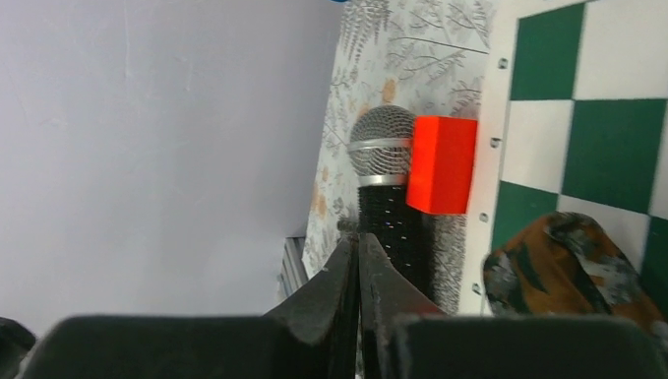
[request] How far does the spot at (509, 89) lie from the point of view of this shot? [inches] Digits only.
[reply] 7.6
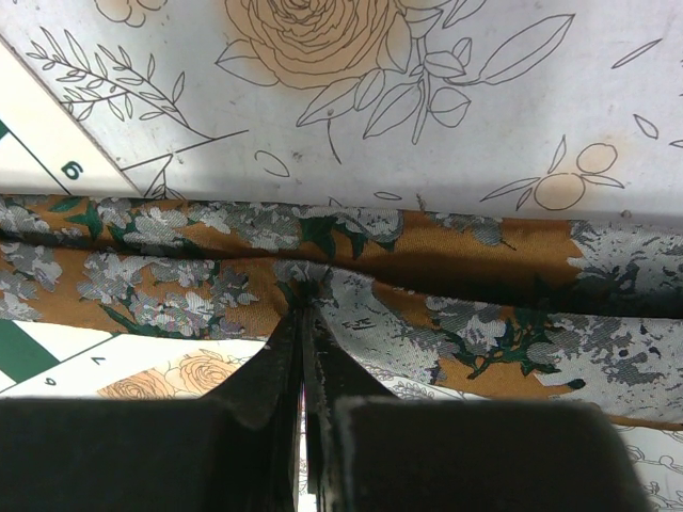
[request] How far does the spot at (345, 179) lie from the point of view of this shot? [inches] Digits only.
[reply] 5.0
